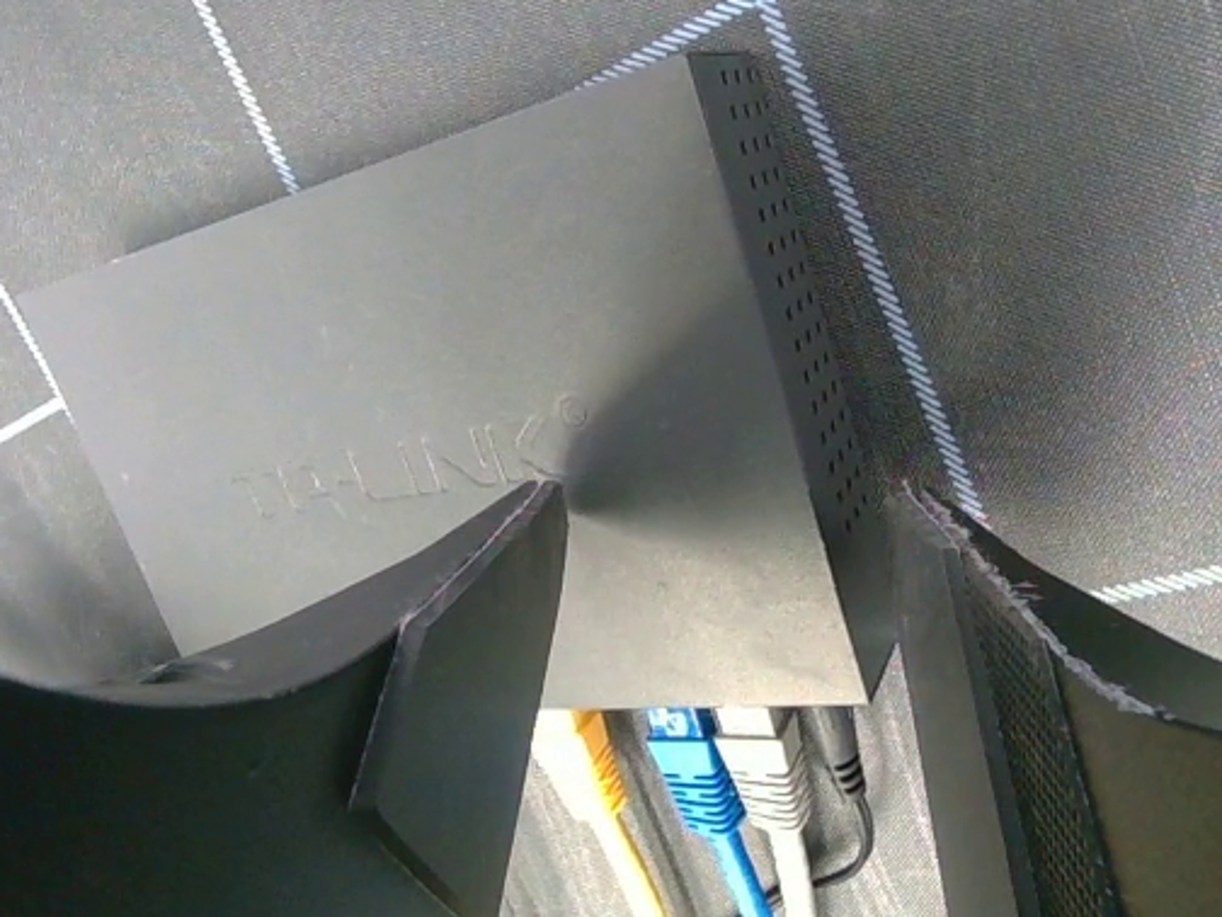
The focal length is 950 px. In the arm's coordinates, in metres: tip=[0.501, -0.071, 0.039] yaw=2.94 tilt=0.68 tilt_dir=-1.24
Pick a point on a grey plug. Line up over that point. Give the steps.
Grey plug: pixel (762, 762)
Where the gripper would land: (723, 504)
Offset right in the picture ≈ 0.004 m
Offset up in the picture ≈ -0.055 m
Picture right, in the arm's axes = (cos(yaw), sin(yaw)) = (cos(2.94), sin(2.94)) = (-0.980, 0.200)
Picture up, in the arm's axes = (-sin(yaw), cos(yaw)) = (-0.200, -0.980)
Move = offset right × picture right + offset up × picture up = 0.004 × (-0.980, 0.200) + (-0.055) × (-0.200, -0.980) = (0.007, 0.055) m
New position = tip + move = (0.501, -0.071) + (0.007, 0.055) = (0.508, -0.016) m
Distance to move = √(0.007² + 0.055²) = 0.055 m
Lined up to begin with (within 0.02 m)? 0.055 ≥ 0.02, so no
